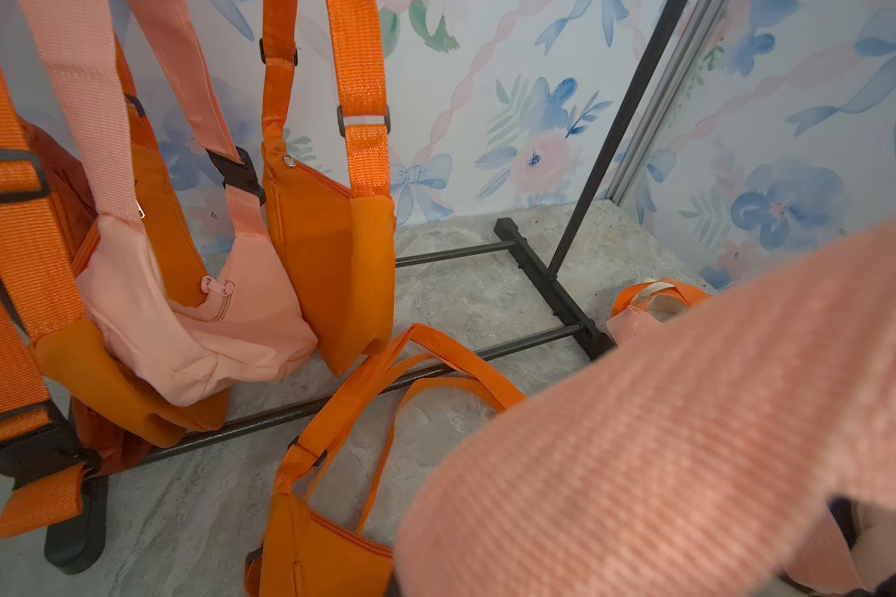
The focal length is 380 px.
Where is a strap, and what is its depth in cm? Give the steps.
Position in the image: (351, 55)
Endpoints: (337, 76), (384, 70)
Apparent size = √((384 − 337)² + (76 − 70)²) = 47 px
Real size ≈ 2.6 cm
Distance = focal length × real size ÷ apparent size = 380 × 2.6 ÷ 47 = 21.0 cm
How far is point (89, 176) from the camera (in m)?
0.20
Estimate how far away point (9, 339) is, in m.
0.20
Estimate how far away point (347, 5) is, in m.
0.19
